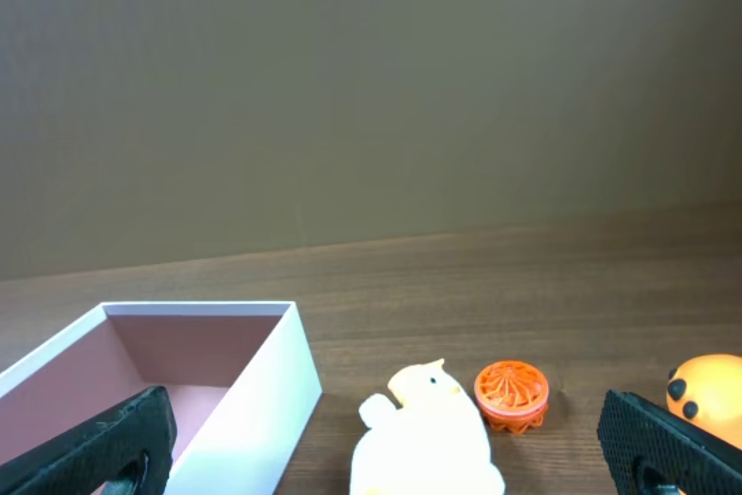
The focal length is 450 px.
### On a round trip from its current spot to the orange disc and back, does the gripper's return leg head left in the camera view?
yes

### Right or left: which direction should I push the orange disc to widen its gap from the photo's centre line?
right

